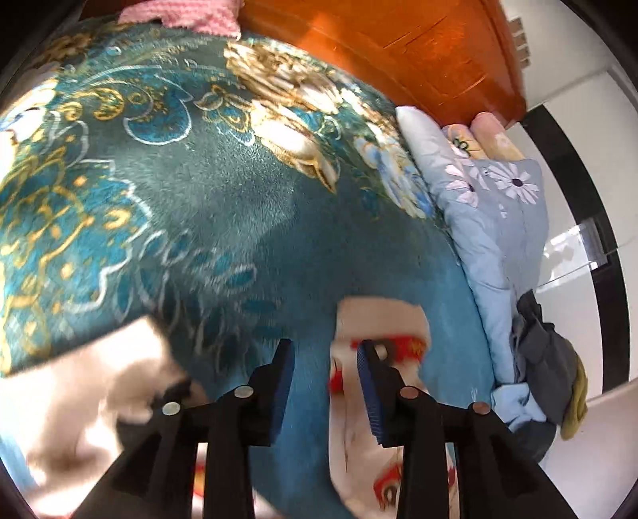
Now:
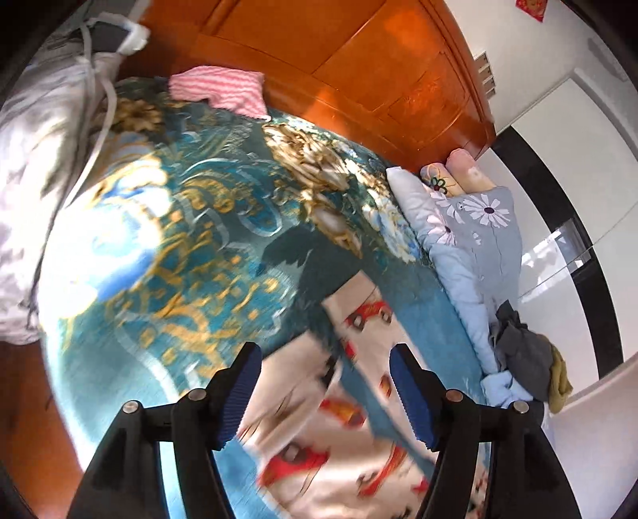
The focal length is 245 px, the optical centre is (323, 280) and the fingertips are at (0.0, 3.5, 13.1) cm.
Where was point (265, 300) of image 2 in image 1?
[97, 243]
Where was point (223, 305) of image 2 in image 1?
[30, 252]
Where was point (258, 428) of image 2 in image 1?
out of view
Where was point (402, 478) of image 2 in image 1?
out of view
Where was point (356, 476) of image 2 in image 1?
out of view
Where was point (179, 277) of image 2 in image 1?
[2, 216]
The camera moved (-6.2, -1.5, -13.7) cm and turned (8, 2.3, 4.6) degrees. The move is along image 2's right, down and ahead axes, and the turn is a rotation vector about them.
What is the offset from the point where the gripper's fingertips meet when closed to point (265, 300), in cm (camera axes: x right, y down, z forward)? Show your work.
In image 1: (97, 243)
Lens distortion: too large to triangulate
Estimated depth ~ 21.4 cm
Right of the camera = (x - centre x) * depth / focal length = (265 - 323) * 21.4 / 245 = -5.1 cm
Down from the camera = (y - centre y) * depth / focal length = (300 - 280) * 21.4 / 245 = 1.7 cm
Offset = (right, down, depth) - fingertips = (-5.1, 1.7, 21.4) - (0.0, 3.5, 13.1) = (-5.1, -1.8, 8.3) cm
Between the fingers? no
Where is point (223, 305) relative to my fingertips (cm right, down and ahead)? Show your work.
In image 1: (30, 252)
Lens distortion: too large to triangulate
Estimated depth ~ 18.3 cm
Right of the camera ~ -7.9 cm
Down from the camera ~ 2.0 cm
Offset = (right, down, depth) - fingertips = (-7.9, 2.0, 18.3) - (0.0, 3.5, 13.1) = (-7.9, -1.5, 5.2) cm
Between the fingers? no
